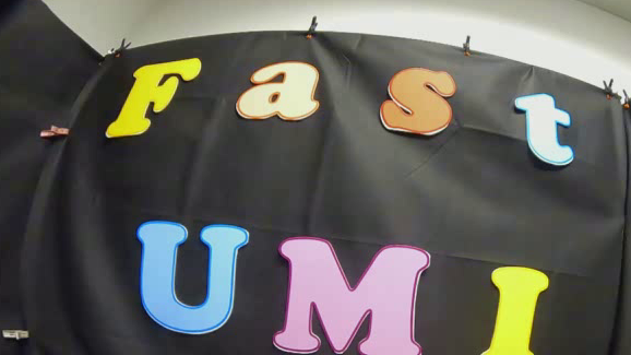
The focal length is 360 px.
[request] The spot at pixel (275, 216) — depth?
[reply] Estimated at 866 millimeters.
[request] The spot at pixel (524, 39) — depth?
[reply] Estimated at 1023 millimeters.
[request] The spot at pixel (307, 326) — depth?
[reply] Estimated at 750 millimeters.
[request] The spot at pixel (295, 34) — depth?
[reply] Estimated at 1109 millimeters.
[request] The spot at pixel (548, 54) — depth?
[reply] Estimated at 987 millimeters.
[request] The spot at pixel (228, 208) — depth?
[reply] Estimated at 898 millimeters.
